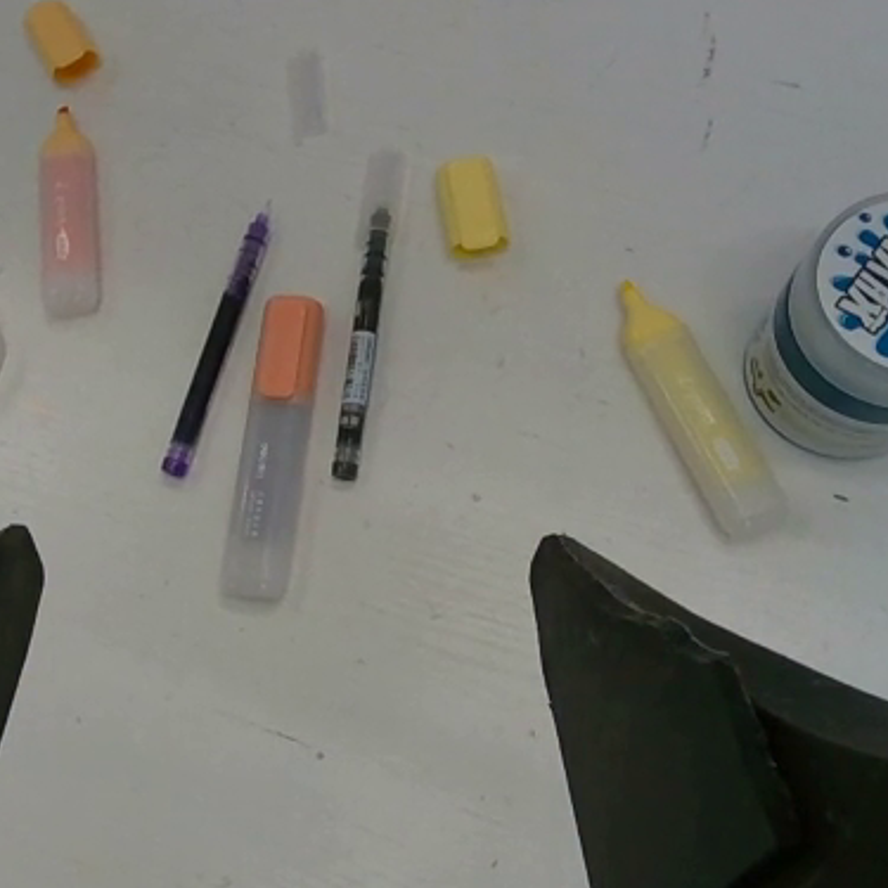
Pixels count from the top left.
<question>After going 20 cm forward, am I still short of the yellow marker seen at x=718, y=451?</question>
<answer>no</answer>
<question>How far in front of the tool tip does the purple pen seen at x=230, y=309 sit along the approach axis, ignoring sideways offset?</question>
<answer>19.8 cm</answer>
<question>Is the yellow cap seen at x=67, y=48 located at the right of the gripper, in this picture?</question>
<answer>no</answer>
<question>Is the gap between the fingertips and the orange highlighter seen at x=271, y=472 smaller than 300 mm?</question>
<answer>yes</answer>
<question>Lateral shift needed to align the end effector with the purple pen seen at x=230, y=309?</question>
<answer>left 3.2 cm</answer>
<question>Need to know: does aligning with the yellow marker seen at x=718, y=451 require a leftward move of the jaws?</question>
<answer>no</answer>
